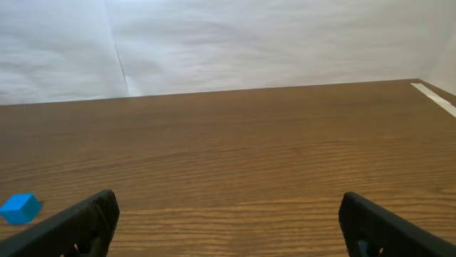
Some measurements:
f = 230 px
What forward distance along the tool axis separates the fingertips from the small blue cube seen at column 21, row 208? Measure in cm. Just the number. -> 13.2
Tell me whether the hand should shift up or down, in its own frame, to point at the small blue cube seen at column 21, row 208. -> down
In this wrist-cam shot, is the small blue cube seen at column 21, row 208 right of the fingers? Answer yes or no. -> no
